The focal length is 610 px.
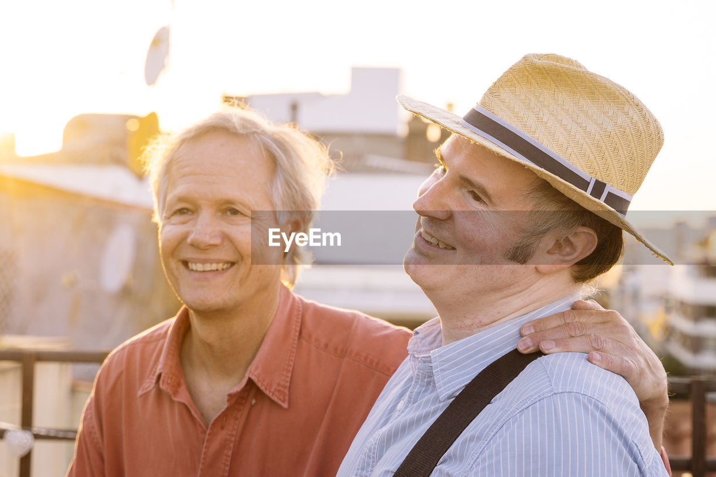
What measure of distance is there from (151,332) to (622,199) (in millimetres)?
1816

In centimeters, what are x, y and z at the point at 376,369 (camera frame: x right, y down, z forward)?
(7, 46, 217)

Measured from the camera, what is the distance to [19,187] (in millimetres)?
7906

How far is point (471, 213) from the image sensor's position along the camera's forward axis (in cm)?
136

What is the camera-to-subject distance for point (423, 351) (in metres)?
1.61

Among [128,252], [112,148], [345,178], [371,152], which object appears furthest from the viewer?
[371,152]

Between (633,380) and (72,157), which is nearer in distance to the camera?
(633,380)

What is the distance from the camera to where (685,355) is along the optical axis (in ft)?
107

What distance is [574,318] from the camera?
1294 mm

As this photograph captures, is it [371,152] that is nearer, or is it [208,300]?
[208,300]

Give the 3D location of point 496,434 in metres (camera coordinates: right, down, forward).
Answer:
(0.25, 0.35, 1.10)

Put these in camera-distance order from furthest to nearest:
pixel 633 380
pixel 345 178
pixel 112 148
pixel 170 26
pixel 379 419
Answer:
pixel 345 178 → pixel 112 148 → pixel 170 26 → pixel 379 419 → pixel 633 380

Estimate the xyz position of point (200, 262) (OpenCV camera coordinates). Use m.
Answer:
(-0.56, 0.08, 2.16)

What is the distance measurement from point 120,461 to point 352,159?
18.0 meters

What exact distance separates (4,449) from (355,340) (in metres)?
3.50

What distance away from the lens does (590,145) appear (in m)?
1.32

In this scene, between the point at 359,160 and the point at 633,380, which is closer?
the point at 633,380

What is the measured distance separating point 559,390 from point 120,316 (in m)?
10.2

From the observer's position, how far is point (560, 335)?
1.25 meters

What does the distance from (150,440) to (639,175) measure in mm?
1728

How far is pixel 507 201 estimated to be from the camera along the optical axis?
4.38ft

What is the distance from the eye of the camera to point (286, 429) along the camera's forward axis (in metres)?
2.06

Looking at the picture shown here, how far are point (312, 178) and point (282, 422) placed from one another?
0.97 m
